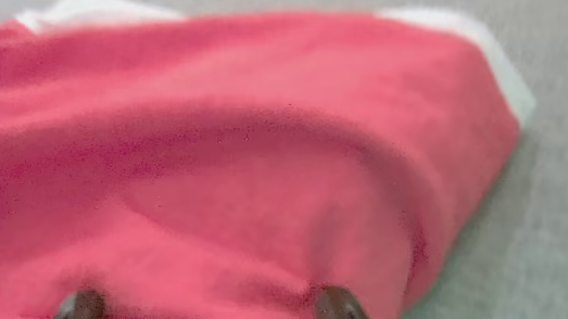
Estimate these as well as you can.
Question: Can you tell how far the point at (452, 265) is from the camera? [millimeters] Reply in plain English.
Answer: Somewhere near 127 millimetres.

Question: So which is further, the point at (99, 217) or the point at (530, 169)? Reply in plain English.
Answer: Farther: the point at (530, 169)

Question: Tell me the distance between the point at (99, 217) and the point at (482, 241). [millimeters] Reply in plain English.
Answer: Roughly 87 millimetres in a straight line.

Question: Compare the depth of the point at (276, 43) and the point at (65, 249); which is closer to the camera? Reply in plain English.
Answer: The point at (65, 249), it seems.

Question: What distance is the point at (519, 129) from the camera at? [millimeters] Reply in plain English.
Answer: Looks like 141 millimetres.

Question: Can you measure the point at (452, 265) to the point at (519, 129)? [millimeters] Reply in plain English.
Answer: Roughly 38 millimetres.

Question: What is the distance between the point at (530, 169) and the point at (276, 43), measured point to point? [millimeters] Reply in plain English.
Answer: Somewhere around 69 millimetres.

